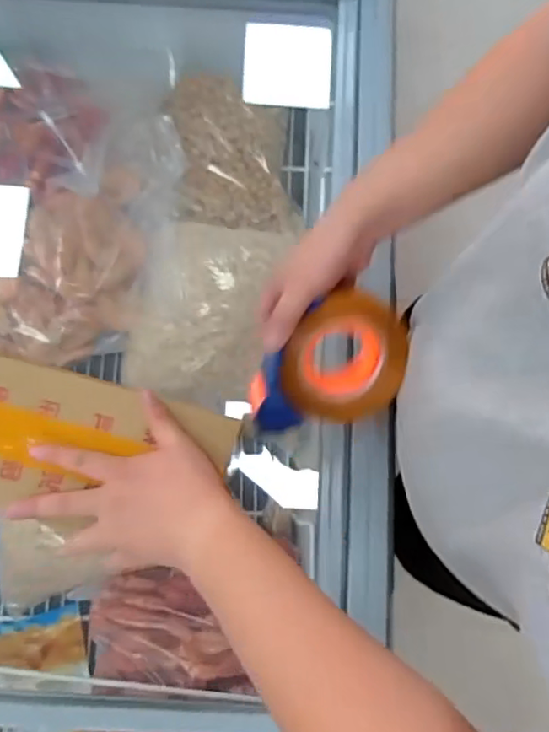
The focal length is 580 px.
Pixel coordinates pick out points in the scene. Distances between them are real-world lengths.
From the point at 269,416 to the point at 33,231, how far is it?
498mm

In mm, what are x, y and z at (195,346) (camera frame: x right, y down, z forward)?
(-108, -28, 786)

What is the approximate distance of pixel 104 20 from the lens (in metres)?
0.837

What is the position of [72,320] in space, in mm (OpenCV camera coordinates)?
(-280, -65, 797)

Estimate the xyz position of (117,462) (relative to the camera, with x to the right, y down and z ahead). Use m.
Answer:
(-0.132, 0.080, 0.492)

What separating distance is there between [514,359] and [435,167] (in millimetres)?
217

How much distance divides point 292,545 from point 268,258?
424mm

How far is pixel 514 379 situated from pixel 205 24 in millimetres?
781

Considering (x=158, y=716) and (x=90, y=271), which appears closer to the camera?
(x=158, y=716)

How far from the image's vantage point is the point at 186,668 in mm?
737

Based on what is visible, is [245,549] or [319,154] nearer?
[245,549]

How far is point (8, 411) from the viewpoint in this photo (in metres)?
0.519

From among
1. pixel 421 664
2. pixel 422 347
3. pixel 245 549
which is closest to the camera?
pixel 245 549

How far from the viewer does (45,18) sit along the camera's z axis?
839 millimetres

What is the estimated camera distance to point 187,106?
885 millimetres

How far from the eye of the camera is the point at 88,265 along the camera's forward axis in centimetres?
81.2

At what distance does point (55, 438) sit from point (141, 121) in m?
0.554

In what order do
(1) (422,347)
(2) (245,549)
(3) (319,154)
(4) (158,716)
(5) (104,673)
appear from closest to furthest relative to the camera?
(2) (245,549), (1) (422,347), (4) (158,716), (5) (104,673), (3) (319,154)

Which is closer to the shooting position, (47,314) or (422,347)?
(422,347)

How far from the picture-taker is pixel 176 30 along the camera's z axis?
0.858 m

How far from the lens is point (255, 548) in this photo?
417mm

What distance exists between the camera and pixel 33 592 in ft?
2.665

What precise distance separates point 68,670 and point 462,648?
1.825ft
